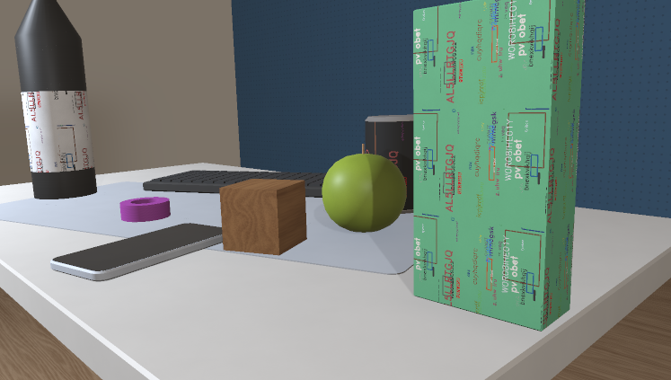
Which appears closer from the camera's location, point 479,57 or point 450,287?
point 479,57

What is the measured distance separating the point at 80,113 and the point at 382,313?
2.074 feet

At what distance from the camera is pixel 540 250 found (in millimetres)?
296

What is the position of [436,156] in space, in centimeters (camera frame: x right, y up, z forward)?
(6.2, 2.1, 33.3)

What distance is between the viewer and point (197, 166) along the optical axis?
3.739ft

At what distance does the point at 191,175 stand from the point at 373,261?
1.664 ft

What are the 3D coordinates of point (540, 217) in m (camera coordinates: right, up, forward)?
(0.111, -0.015, 0.293)

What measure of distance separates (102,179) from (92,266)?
2.044ft

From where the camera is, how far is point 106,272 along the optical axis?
40.2 centimetres

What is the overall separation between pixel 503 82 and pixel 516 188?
5.9cm

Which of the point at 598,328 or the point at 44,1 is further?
the point at 44,1

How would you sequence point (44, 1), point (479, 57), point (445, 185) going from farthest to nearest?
point (44, 1)
point (445, 185)
point (479, 57)

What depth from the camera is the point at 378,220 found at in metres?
0.504

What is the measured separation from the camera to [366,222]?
0.503 metres

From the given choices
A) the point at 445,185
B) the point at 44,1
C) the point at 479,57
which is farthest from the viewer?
the point at 44,1

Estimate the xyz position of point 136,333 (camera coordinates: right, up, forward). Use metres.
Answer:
(-0.116, -0.084, 0.311)

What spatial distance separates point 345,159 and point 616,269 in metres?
0.247

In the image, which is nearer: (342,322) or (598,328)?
(342,322)

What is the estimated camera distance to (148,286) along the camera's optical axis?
15.47 inches

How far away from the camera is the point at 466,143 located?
0.317 metres

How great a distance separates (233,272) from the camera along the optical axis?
420mm

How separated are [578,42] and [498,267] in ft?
0.437

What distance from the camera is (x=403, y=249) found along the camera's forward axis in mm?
470
